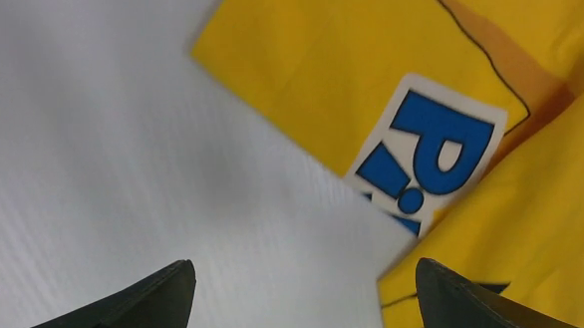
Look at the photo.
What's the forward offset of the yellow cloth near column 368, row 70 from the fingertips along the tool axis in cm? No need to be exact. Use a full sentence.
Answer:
Counting only the direction the gripper points, the yellow cloth near column 368, row 70 is ahead of the jaw tips by 10 centimeters.
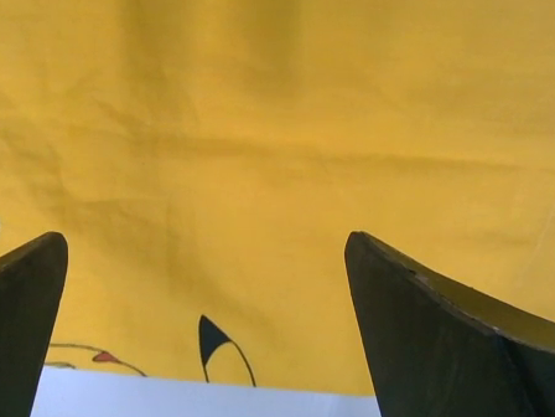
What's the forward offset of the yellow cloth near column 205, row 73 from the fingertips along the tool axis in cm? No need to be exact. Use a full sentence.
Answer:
Counting only the direction the gripper points, the yellow cloth is ahead of the jaw tips by 9 centimeters.
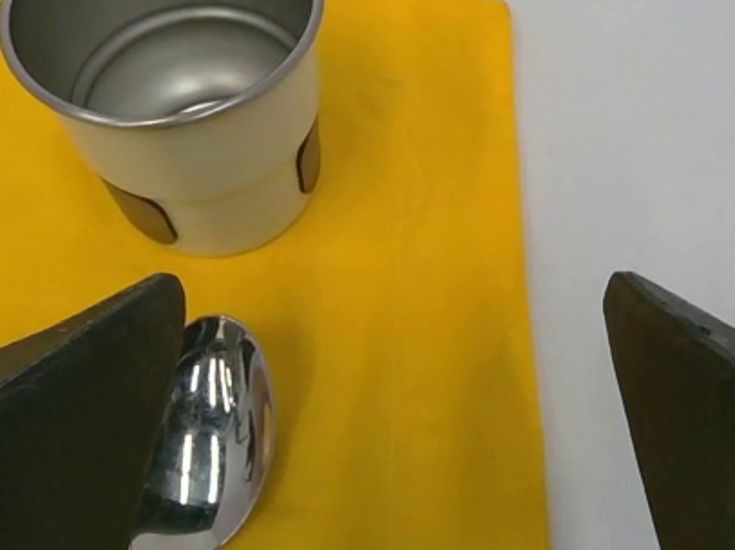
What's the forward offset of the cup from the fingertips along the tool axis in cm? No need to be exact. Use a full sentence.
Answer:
Counting only the direction the gripper points, the cup is ahead of the jaw tips by 10 centimeters.
